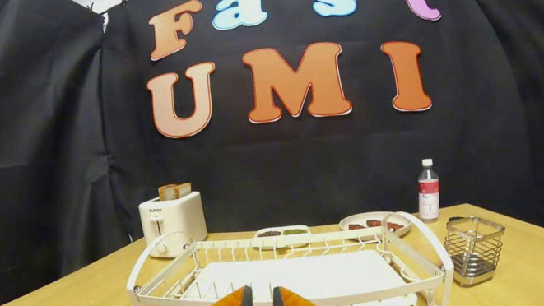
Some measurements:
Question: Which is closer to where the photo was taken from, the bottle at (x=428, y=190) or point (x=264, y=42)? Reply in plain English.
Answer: The bottle at (x=428, y=190) is closer.

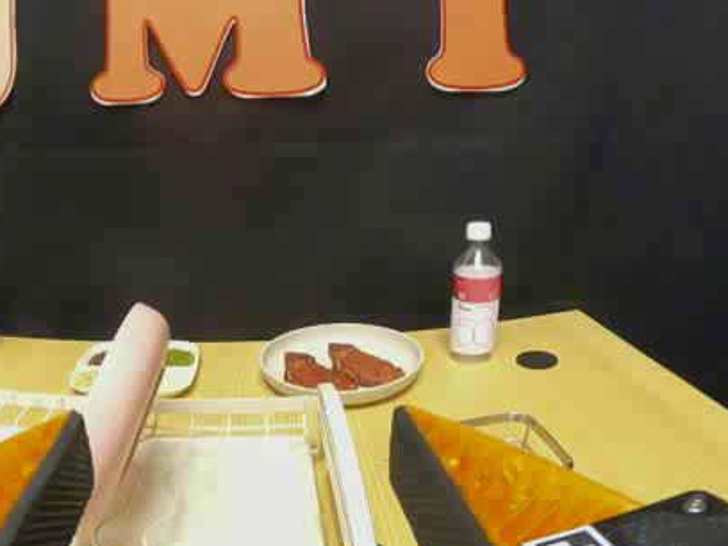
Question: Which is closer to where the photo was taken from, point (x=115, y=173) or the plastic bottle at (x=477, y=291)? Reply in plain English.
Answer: The plastic bottle at (x=477, y=291) is closer.

